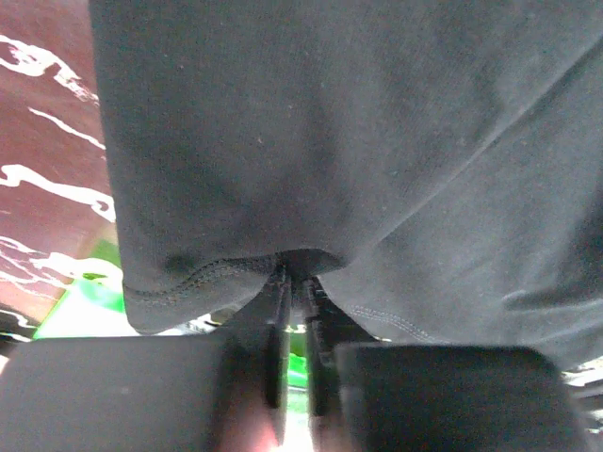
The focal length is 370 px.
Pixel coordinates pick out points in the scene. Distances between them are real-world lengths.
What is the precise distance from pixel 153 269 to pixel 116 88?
0.230 feet

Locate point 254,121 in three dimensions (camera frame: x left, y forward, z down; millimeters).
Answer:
(14, 106, -31)

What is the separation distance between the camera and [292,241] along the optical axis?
140 mm

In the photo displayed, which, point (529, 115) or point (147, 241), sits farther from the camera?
point (147, 241)

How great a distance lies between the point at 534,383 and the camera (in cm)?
3.1

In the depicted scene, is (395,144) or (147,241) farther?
(147,241)

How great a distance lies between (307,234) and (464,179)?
59 mm

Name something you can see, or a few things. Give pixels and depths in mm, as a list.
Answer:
- green packet [80,306]: 190 mm
- black t-shirt [359,141]: 110 mm

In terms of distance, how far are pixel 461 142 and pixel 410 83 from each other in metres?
0.026

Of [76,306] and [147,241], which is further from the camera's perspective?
[76,306]

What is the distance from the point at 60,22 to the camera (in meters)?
0.087

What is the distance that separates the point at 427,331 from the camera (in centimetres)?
20.7

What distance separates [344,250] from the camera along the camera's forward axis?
0.143 meters

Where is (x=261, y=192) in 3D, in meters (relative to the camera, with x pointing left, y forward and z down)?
(0.014, 0.124, -0.012)

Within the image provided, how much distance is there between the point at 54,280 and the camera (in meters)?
0.180

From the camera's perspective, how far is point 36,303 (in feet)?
0.660

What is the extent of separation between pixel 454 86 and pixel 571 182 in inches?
2.43

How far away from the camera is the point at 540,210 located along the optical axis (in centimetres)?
13.6
